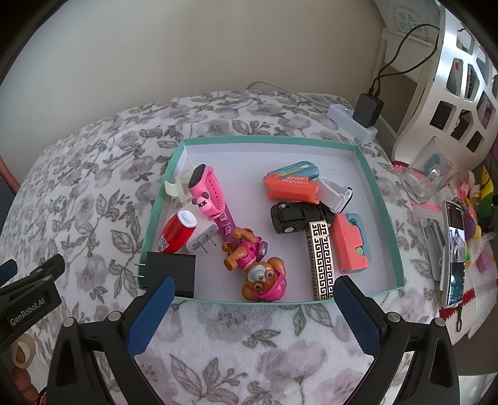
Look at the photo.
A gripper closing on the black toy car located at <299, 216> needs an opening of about 0.034 m.
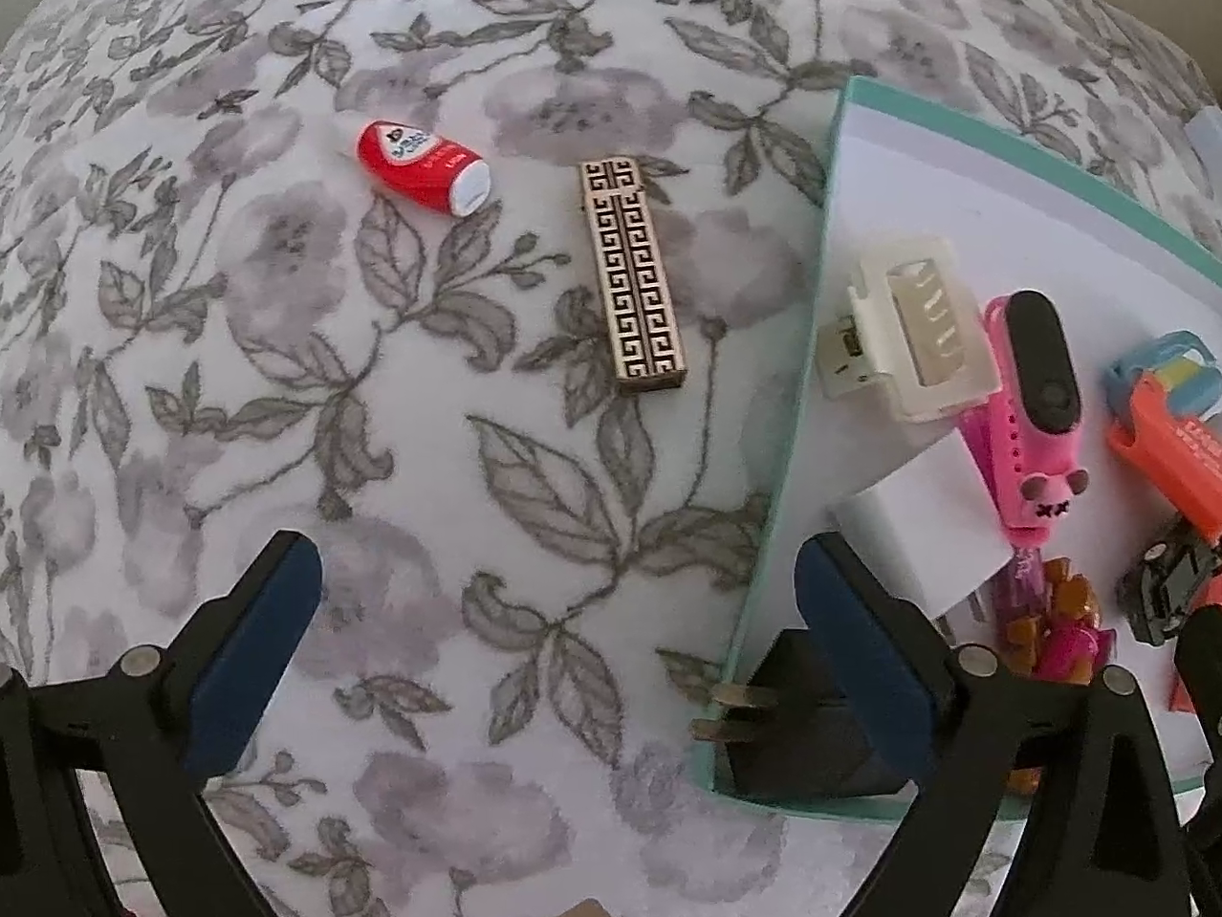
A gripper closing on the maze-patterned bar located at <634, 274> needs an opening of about 0.021 m.
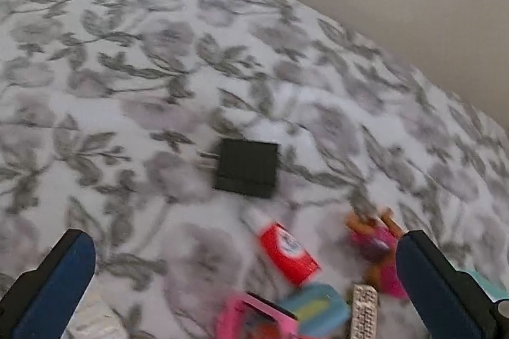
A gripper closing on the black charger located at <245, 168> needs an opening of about 0.051 m.
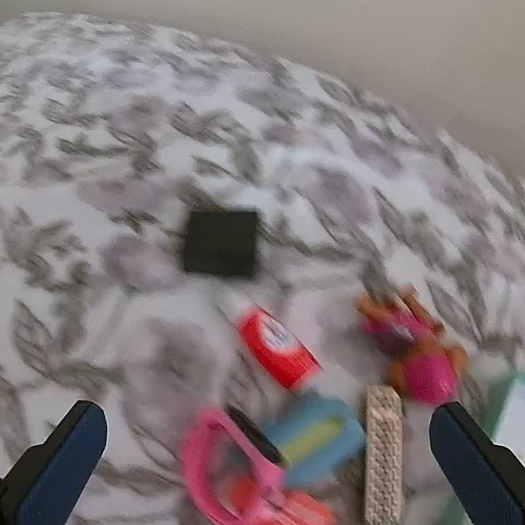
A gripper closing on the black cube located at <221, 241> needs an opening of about 0.051 m.
